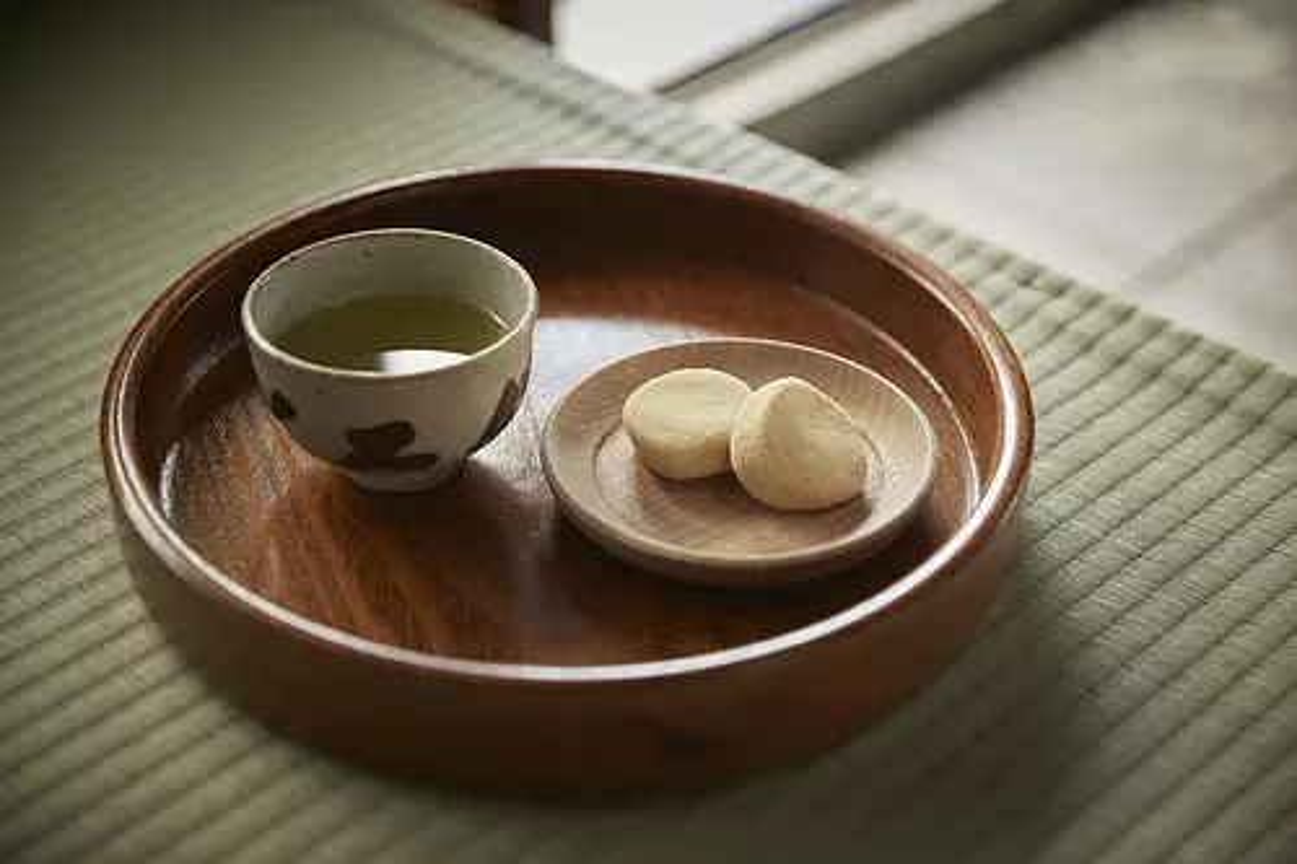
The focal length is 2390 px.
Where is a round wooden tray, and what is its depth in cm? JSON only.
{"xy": [499, 553], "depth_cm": 72.9}
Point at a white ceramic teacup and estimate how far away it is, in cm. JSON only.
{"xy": [392, 400], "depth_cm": 70.9}
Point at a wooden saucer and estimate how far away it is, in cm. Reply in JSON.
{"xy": [719, 502], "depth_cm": 73.7}
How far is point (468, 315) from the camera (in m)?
0.768
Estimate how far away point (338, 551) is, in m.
0.732
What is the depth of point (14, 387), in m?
0.863
